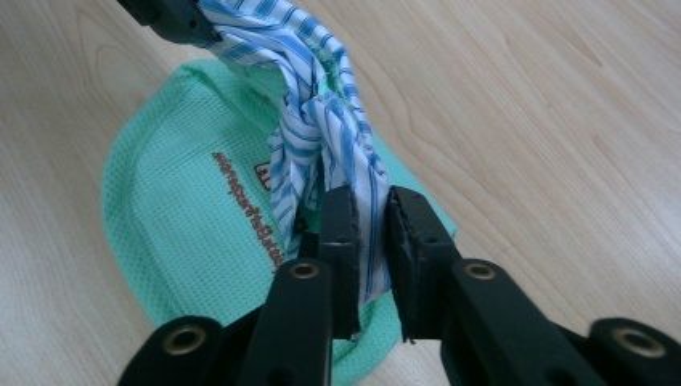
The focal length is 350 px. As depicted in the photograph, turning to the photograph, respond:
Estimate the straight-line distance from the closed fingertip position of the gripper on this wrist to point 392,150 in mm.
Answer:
102

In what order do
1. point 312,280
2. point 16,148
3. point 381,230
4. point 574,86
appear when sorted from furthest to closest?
point 574,86
point 16,148
point 381,230
point 312,280

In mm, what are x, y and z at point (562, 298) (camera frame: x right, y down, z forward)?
(124, 59, 193)

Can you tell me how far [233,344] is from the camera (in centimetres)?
6.2

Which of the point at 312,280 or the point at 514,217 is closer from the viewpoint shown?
the point at 312,280

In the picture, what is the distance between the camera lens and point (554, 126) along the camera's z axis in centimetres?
23.0

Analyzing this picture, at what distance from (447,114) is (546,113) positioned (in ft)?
0.236

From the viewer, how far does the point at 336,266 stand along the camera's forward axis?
0.075 meters

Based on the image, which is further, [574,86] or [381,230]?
[574,86]

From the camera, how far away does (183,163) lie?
0.185 m

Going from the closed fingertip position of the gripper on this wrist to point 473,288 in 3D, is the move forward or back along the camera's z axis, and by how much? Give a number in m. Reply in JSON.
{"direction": "back", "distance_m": 0.048}

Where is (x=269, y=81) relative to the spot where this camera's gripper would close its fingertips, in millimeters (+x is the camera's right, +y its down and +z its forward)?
(-34, -46, 10)

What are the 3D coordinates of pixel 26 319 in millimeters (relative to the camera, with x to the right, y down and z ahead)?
(-139, 56, 154)

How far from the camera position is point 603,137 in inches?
9.15

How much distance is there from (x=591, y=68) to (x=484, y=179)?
0.132m

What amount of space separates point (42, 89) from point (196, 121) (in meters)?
0.084

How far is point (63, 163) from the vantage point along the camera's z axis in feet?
0.582

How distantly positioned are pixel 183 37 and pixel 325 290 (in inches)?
4.21

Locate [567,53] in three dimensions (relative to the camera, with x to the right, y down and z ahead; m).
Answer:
(0.166, -0.101, 0.252)

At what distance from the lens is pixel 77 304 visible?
0.158m

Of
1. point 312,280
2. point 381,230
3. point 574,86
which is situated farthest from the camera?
point 574,86

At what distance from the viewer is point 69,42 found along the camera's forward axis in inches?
7.84

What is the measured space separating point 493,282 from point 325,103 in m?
0.062

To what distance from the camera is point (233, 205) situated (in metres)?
0.182

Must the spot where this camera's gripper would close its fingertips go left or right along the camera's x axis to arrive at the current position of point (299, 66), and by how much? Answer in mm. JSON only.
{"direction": "left", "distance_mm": 21}

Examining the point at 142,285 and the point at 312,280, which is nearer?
the point at 312,280

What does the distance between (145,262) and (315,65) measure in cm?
12.7
